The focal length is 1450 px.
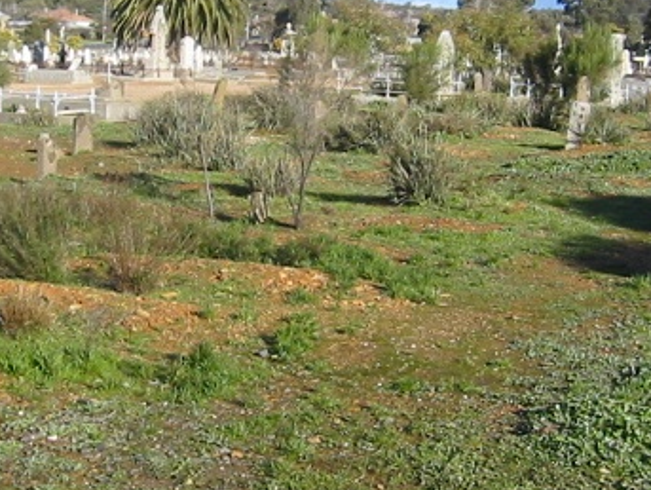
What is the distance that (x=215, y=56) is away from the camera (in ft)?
213

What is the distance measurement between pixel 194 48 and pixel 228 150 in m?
27.6

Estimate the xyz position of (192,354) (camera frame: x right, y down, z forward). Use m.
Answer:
(-0.86, 0.71, 9.44)

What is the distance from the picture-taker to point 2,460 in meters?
7.32

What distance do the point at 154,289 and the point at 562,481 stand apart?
204 inches

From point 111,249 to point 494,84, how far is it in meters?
33.8

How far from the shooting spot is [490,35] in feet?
169

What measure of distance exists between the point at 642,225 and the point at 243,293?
7063 millimetres

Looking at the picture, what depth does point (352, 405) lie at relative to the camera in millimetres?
8653

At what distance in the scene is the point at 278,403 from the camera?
8.66 m

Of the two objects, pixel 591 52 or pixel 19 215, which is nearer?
pixel 19 215

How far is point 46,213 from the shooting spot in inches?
492

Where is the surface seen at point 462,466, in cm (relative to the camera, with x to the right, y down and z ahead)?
(68, 111, 744)

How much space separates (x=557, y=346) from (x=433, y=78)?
26061 mm

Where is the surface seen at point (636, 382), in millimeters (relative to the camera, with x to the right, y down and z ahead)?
(1920, 847, 9197)

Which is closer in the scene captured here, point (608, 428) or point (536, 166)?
point (608, 428)

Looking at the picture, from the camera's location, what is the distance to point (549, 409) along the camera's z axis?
8.52 meters

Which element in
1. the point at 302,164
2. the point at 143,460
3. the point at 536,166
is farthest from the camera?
the point at 536,166

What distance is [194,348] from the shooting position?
9.79 m

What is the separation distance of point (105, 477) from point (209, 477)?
1.68ft

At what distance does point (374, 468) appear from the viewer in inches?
291

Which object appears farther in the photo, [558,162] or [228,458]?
[558,162]

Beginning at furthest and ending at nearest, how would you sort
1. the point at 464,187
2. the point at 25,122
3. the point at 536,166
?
the point at 25,122
the point at 536,166
the point at 464,187
